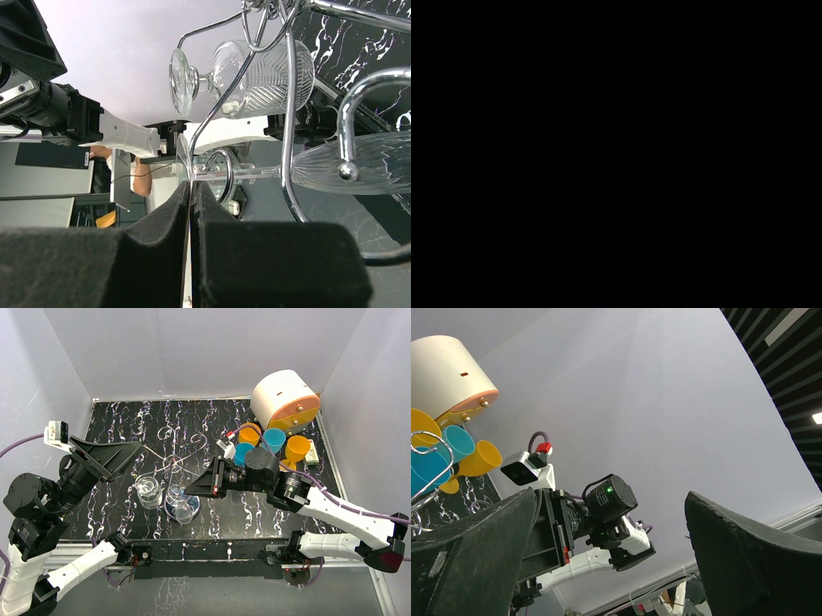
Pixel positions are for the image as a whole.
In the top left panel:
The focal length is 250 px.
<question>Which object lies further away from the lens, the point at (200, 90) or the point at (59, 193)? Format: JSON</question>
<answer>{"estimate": "point at (59, 193)"}</answer>
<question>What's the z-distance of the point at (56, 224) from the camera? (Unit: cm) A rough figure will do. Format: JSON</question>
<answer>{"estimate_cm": 259}</answer>
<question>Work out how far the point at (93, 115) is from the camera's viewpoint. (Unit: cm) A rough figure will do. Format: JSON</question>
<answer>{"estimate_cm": 40}</answer>
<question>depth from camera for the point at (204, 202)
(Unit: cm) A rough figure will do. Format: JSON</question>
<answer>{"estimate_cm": 10}</answer>
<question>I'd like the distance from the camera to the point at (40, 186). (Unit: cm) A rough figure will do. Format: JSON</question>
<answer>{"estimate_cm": 287}</answer>
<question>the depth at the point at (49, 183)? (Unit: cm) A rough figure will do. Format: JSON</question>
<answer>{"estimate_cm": 294}</answer>
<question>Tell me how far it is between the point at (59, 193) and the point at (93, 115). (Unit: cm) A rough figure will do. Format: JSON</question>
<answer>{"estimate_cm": 294}</answer>
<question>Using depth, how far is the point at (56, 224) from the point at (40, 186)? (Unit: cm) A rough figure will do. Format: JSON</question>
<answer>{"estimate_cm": 57}</answer>
